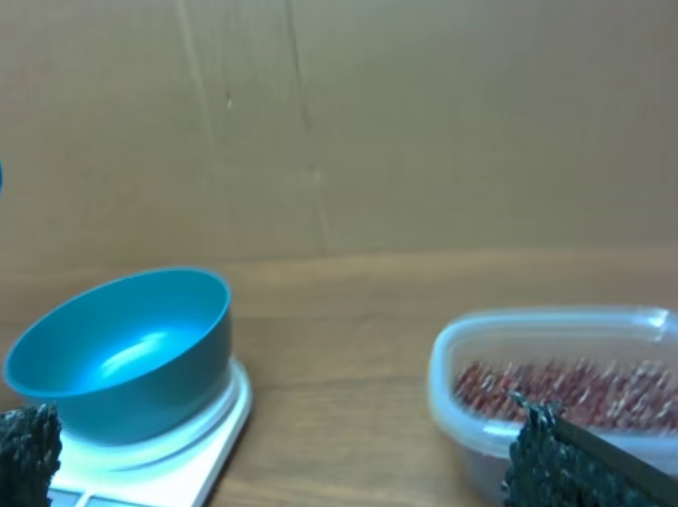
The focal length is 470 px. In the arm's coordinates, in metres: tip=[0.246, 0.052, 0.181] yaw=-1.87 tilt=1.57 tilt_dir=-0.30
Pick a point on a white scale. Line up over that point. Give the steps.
White scale: at (142, 481)
Spot straight below the gripper: below the image
Error right in the image ≈ -0.136 m
Error up in the image ≈ 0.153 m
Image right, in the arm's axes = (cos(yaw), sin(yaw)) = (cos(-1.87), sin(-1.87)) = (-0.295, -0.956)
Image up, in the arm's axes = (-sin(yaw), cos(yaw)) = (0.956, -0.295)
Move = error right × image right + error up × image up = -0.136 × (-0.295, -0.956) + 0.153 × (0.956, -0.295) = (0.186, 0.085) m
New position = tip + move = (0.246, 0.052) + (0.186, 0.085) = (0.432, 0.137) m
Distance to move = √(0.186² + 0.085²) = 0.205 m
Lined up before the move (within 0.02 m)? 0.205 ≥ 0.02, so no
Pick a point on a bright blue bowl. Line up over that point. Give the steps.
Bright blue bowl: at (123, 356)
Spot straight below the gripper: below the image
Error right in the image ≈ -0.183 m
Error up in the image ≈ 0.274 m
Image right, in the arm's axes = (cos(yaw), sin(yaw)) = (cos(-1.87), sin(-1.87)) = (-0.295, -0.956)
Image up, in the arm's axes = (-sin(yaw), cos(yaw)) = (0.956, -0.295)
Move = error right × image right + error up × image up = -0.183 × (-0.295, -0.956) + 0.274 × (0.956, -0.295) = (0.316, 0.094) m
New position = tip + move = (0.246, 0.052) + (0.316, 0.094) = (0.562, 0.146) m
Distance to move = √(0.316² + 0.094²) = 0.330 m
Lined up before the move (within 0.02 m)? 0.330 ≥ 0.02, so no
